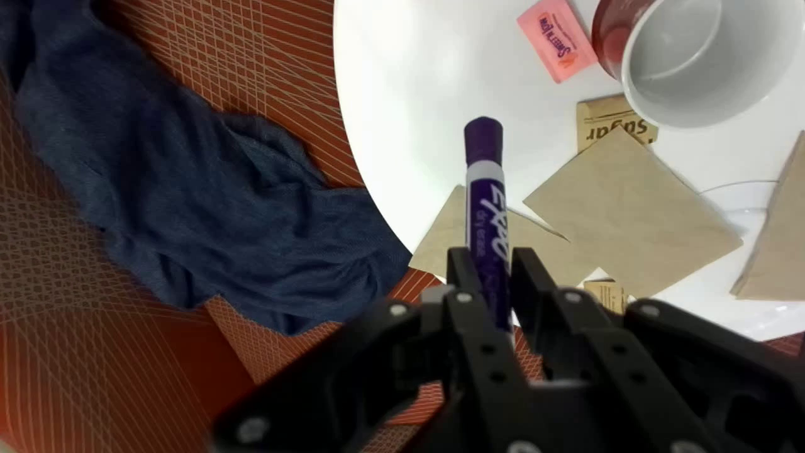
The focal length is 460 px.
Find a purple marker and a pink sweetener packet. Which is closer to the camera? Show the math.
Purple marker: pixel (487, 224), depth ≈ 17.7 cm
Pink sweetener packet: pixel (549, 22), depth ≈ 34.5 cm
Depths: 17.7 < 34.5
Closer: purple marker
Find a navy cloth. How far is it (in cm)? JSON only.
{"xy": [194, 180], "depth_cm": 72.1}
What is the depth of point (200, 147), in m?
0.704
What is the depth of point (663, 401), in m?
0.080
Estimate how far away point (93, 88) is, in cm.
64.1
